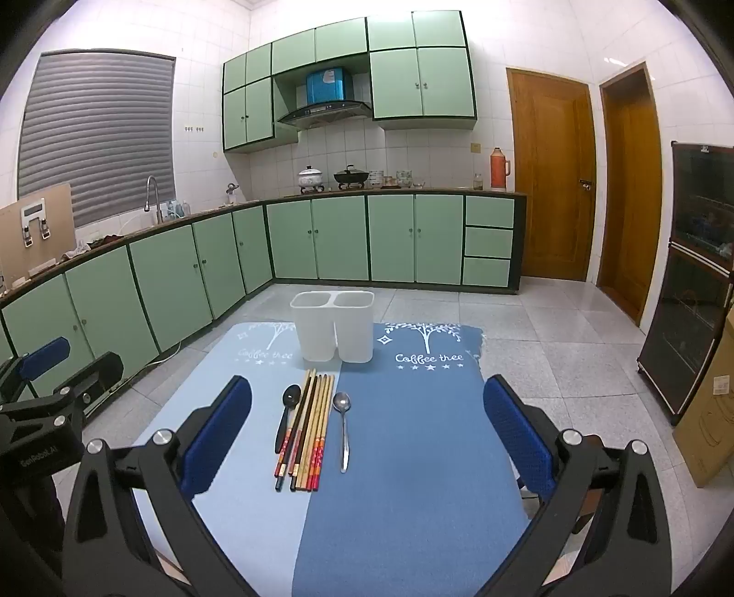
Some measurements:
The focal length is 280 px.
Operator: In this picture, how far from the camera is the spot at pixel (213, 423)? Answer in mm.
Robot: It's roughly 75 mm from the lens.
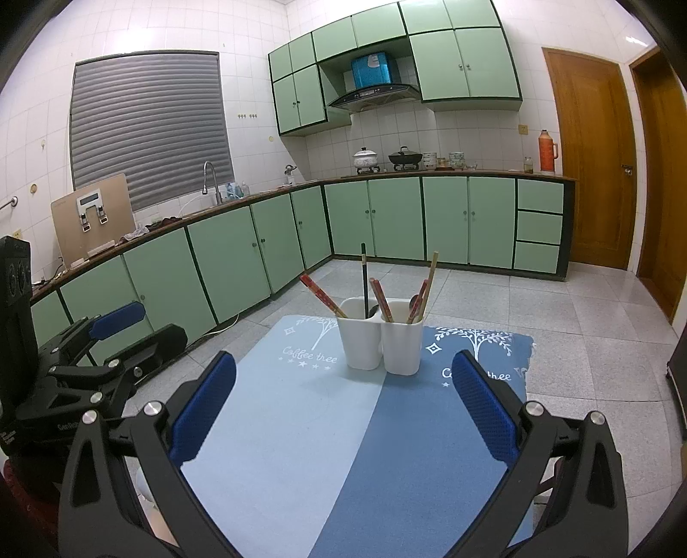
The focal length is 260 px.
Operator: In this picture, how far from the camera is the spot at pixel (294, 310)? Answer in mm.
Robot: It's roughly 1772 mm from the lens.
